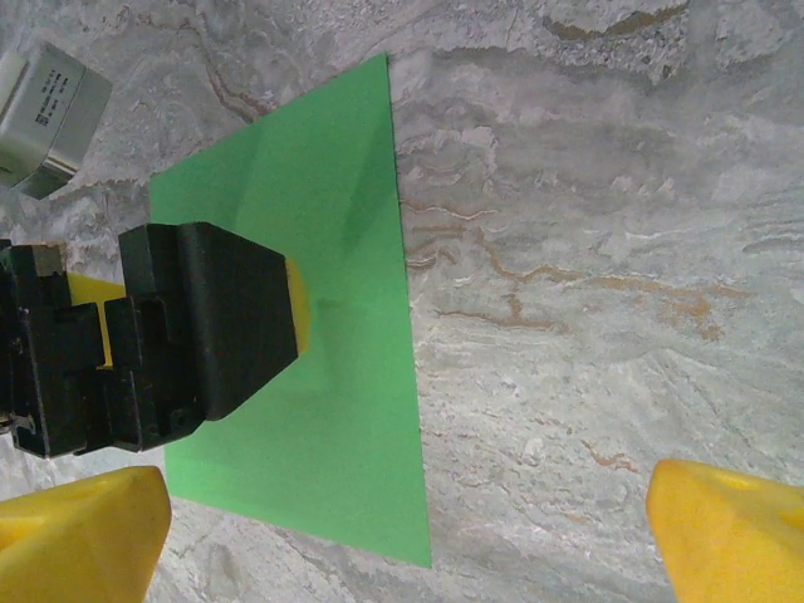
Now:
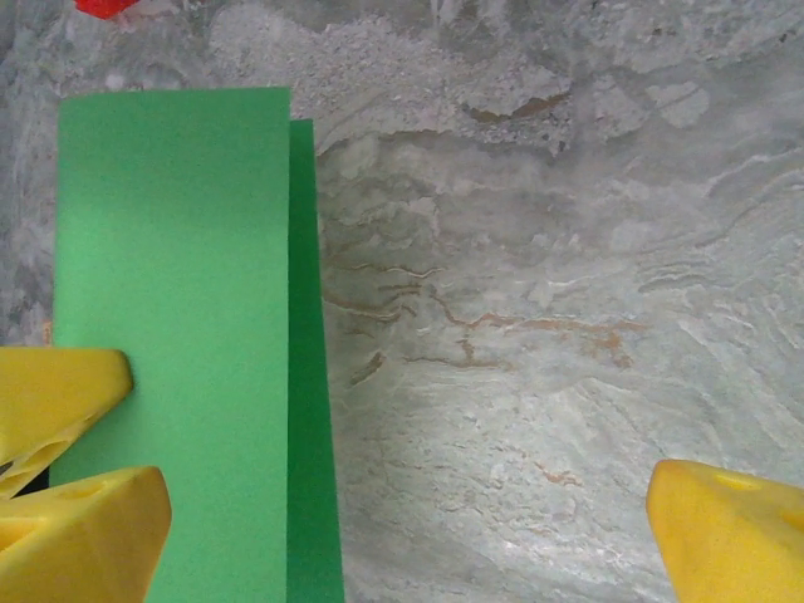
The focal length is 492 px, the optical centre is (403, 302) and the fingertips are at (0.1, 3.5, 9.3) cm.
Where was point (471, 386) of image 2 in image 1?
[514, 348]
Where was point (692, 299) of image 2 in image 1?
out of view
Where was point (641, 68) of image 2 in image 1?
out of view
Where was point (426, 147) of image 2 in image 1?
[491, 68]
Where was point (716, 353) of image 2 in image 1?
out of view
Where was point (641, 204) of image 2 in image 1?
[762, 146]
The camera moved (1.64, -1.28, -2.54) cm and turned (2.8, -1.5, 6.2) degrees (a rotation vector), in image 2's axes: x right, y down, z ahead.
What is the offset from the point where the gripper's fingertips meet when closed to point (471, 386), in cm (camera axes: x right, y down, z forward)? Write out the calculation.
In image 1: (514, 348)
Lens distortion: small
Corrected for the turn = (514, 348) rotated by (-2.8, 1.5, -6.2) degrees = (534, 360)
Shift in x = 534 - 471 = 63 px
Pixels from centre = 534 - 403 = 131 px
Depth = (focal length × move right - pixels from centre × move ahead) / shift = (492 × 1.64 - 131 × (-2.54)) / 63 = (806.88 - (-332.74)) / 63 = 1139.62 / 63 = 18.1 cm
Right of the camera = (x - centre x) × depth / focal length = (471 - 403) × 18.1 / 492 = 2.5 cm
Down from the camera = (y - centre y) × depth / focal length = (386 - 302) × 18.1 / 492 = 3.1 cm
Offset = (right, down, depth) - fingertips = (2.5, 3.1, 18.1) - (0.1, 3.5, 9.3) = (2.4, -0.4, 8.8) cm
Between the fingers? no
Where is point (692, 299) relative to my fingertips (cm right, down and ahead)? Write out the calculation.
In image 1: out of view, so can't triangulate
Depth ≈ 13.6 cm
Right of the camera = (x - centre x) × depth / focal length = (692 - 403) × 13.6 / 492 = 8.0 cm
Down from the camera = (y - centre y) × depth / focal length = (299 - 302) × 13.6 / 492 = -0.1 cm
Offset = (right, down, depth) - fingertips = (8.0, -0.1, 13.6) - (0.1, 3.5, 9.3) = (7.9, -3.6, 4.3) cm
Between the fingers? no
